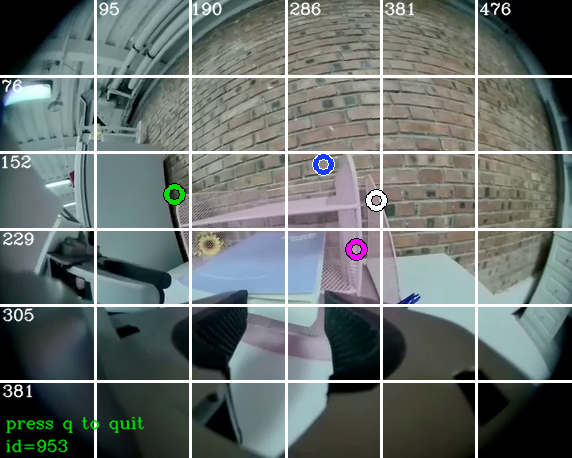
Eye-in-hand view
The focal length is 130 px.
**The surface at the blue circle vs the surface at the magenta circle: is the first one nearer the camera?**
No.

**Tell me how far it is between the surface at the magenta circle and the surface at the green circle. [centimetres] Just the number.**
107.4

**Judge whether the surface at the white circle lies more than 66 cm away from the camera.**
No.

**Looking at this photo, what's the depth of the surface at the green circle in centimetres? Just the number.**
76.0

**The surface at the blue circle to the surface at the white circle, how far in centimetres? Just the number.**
24.8

